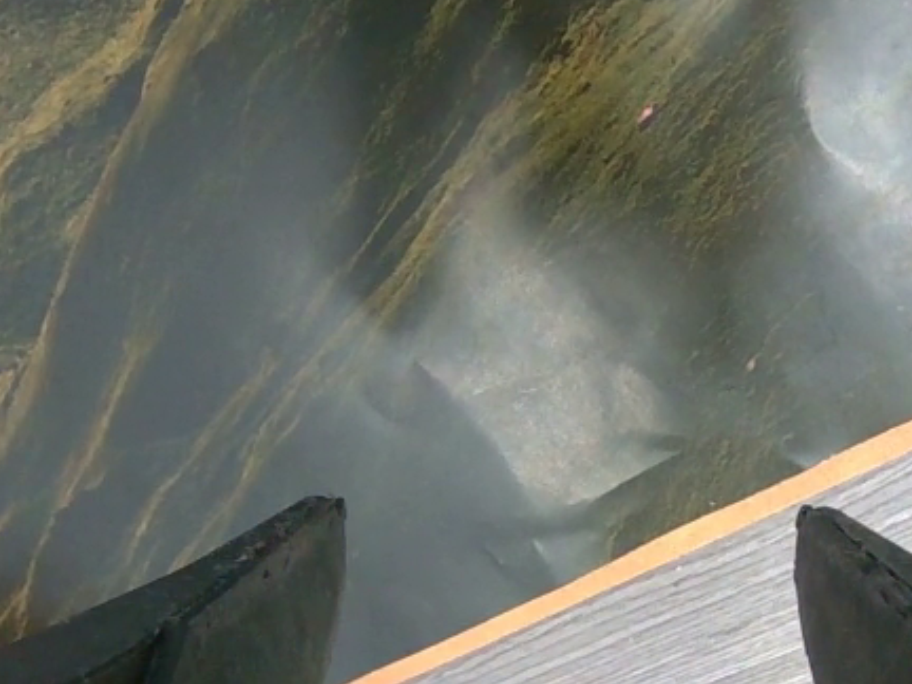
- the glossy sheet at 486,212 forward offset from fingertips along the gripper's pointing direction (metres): 0.049
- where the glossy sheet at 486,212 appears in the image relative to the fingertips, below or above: above
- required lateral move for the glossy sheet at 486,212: left
